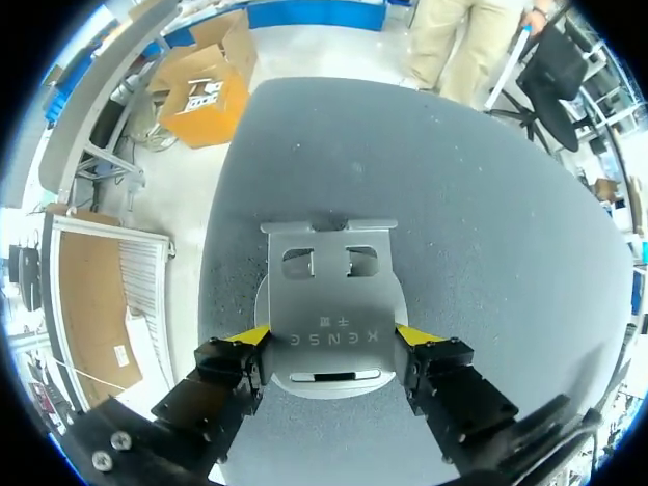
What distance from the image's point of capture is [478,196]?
13.0cm

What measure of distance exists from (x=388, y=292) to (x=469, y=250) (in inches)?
2.88

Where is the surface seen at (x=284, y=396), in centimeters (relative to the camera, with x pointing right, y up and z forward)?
(-2.8, -10.3, 12.0)

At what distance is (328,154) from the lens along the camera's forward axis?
0.135 meters

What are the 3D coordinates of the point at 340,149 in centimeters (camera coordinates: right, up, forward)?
(1.0, 6.2, 13.5)

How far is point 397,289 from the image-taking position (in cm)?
10.6

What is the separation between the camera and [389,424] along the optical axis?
0.378ft

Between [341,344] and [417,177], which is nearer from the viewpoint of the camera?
[341,344]

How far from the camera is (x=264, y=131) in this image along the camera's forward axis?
13.8 centimetres

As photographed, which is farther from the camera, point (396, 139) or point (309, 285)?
point (396, 139)

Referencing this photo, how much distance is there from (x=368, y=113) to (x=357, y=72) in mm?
1279

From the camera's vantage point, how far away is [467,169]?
0.434ft

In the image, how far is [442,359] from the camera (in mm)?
60

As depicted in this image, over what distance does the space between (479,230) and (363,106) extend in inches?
4.87

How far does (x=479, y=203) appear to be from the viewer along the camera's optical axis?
0.130 m

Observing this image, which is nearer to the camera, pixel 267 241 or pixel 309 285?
pixel 309 285

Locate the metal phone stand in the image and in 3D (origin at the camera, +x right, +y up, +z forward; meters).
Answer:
(330, 300), at (0.003, -0.028, 0.105)

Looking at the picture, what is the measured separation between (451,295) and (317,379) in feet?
0.324
